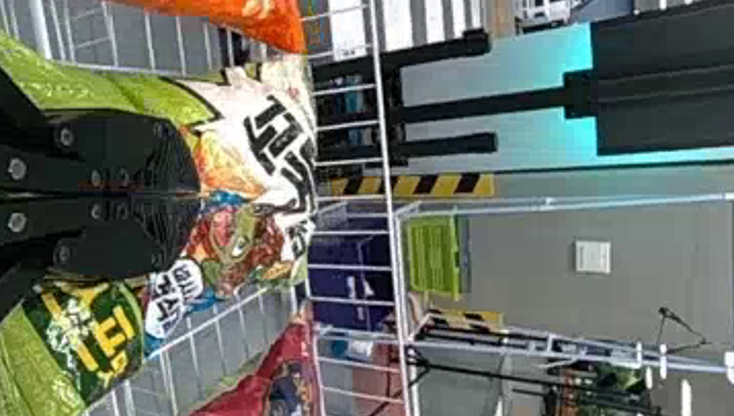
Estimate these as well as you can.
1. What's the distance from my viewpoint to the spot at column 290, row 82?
28.9 cm
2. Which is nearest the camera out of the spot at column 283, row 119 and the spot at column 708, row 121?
the spot at column 283, row 119
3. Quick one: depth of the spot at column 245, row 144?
23.7 cm
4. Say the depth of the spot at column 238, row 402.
25.0 cm
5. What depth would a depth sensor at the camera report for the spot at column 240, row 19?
26.0 cm
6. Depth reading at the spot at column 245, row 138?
23.8 cm
